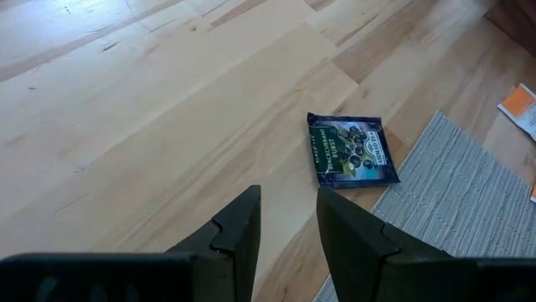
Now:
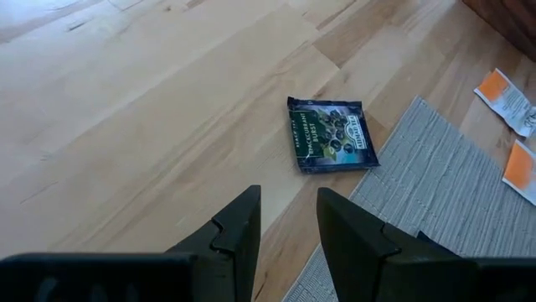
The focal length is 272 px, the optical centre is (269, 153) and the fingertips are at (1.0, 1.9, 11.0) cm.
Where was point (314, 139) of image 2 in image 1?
[334, 155]
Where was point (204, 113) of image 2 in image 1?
[227, 128]
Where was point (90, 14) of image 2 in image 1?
[122, 35]
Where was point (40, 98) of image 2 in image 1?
[75, 114]
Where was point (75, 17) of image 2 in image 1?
[109, 38]
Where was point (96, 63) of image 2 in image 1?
[127, 80]
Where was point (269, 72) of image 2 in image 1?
[289, 89]
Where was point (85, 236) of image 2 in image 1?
[112, 245]
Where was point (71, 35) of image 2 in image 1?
[105, 55]
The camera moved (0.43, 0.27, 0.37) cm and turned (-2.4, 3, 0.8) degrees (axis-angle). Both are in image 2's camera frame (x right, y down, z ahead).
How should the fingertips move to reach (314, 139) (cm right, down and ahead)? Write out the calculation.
Same point in image 1: (334, 155)
Lens distortion: small
With the camera's turn undone = (334, 155) rotated by (2.4, -3, -0.8) degrees = (319, 143)
Shift in x = 319 - 314 = 5 px, too small to triangulate
Depth by eye: about 22.0 cm
Right of the camera = (x - centre x) * depth / focal length = (314 - 269) * 22.0 / 272 = 3.6 cm
Down from the camera = (y - centre y) * depth / focal length = (139 - 153) * 22.0 / 272 = -1.1 cm
Offset = (right, down, depth) - fingertips = (3.6, -1.1, 22.0) - (1.0, 1.9, 11.0) = (2.6, -3.0, 11.0) cm
Between the fingers? no
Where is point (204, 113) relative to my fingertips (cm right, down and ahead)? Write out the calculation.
Same point in image 1: (227, 128)
Lens distortion: small
With the camera's turn undone = (227, 128) rotated by (2.4, -3, -0.8) degrees = (212, 117)
Shift in x = 212 - 204 = 8 px, too small to triangulate
Depth by eye: about 20.8 cm
Right of the camera = (x - centre x) * depth / focal length = (204 - 269) * 20.8 / 272 = -5.0 cm
Down from the camera = (y - centre y) * depth / focal length = (113 - 153) * 20.8 / 272 = -3.1 cm
Offset = (right, down, depth) - fingertips = (-5.0, -3.1, 20.8) - (1.0, 1.9, 11.0) = (-6.0, -5.0, 9.8) cm
Between the fingers? no
